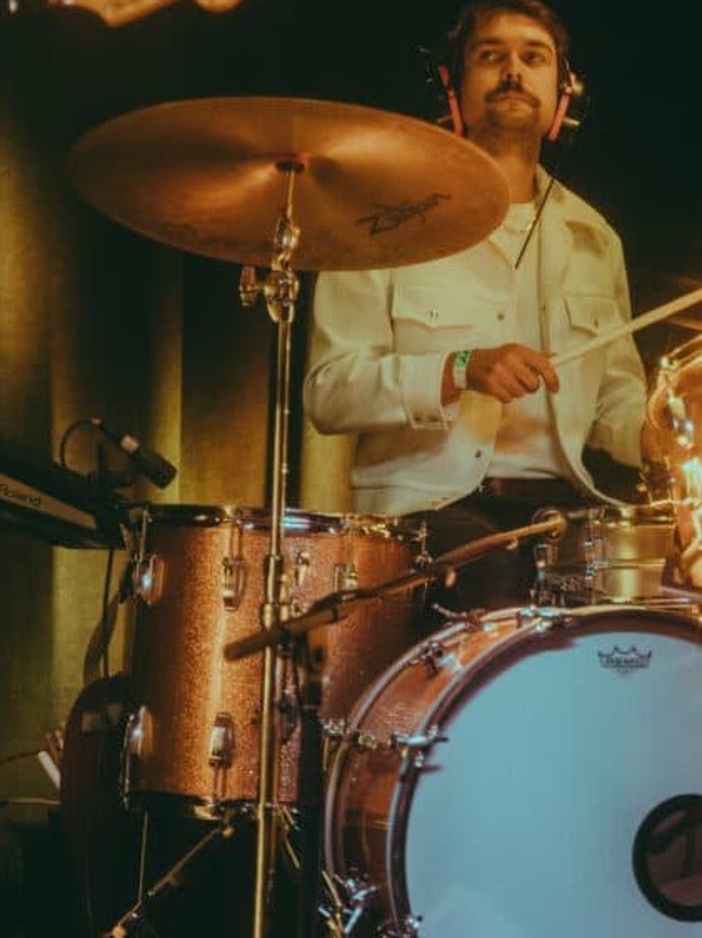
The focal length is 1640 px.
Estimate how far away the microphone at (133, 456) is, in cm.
356.4
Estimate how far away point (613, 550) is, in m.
3.154
